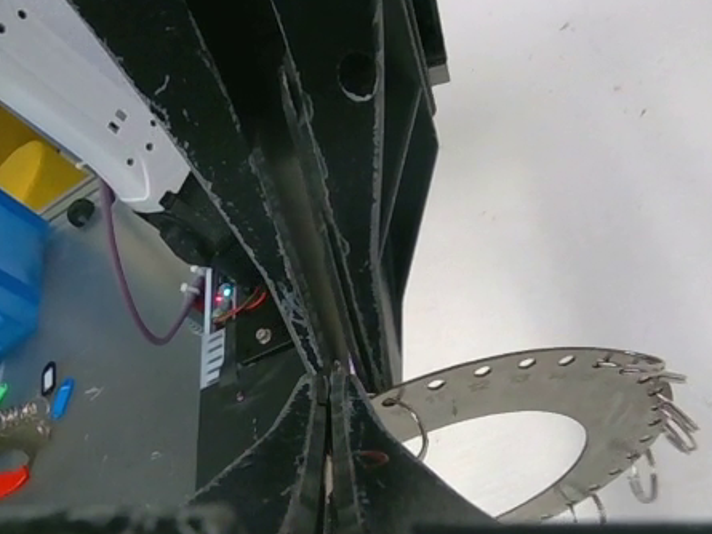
Which is closer: point <455, 136>, point <320, 416>?
Answer:
Point <320, 416>.
depth from camera for point <452, 58>
Answer:
26in.
Tell me how far into the scene point <514, 427> sits, measured from the camera.
Answer:
17in.
How far does the camera sit from point <460, 197>?
Answer:
22in.
How far is point <61, 31> to point <320, 416>?
Answer:
18in.
how far is it point <460, 197> to point <514, 427>
Answer:
8in.
